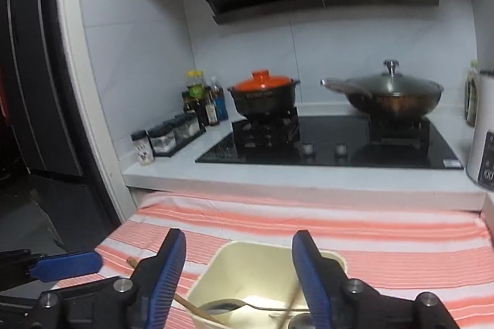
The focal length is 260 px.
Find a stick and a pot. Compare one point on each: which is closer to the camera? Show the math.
Stick: pixel (192, 307), depth ≈ 24.5 cm
Pot: pixel (266, 93), depth ≈ 76.1 cm
Depths: 24.5 < 76.1
Answer: stick
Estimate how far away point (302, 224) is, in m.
0.51
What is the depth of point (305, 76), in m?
1.00
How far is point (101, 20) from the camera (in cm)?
68.2
